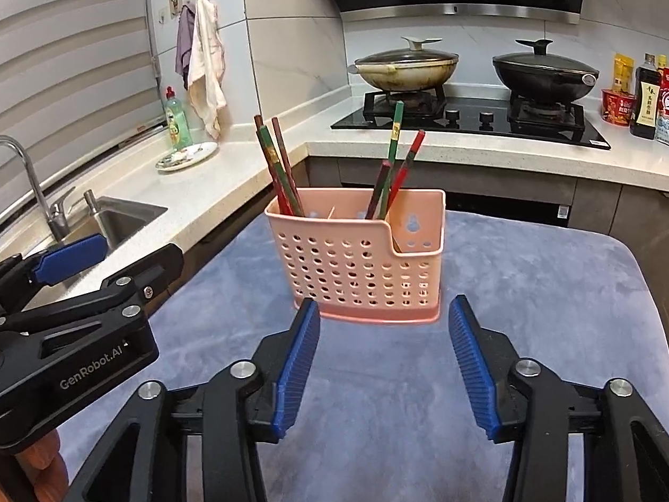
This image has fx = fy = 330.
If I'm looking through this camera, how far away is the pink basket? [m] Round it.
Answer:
0.34m
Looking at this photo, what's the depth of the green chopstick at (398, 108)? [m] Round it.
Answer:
0.30m
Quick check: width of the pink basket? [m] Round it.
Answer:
0.18m
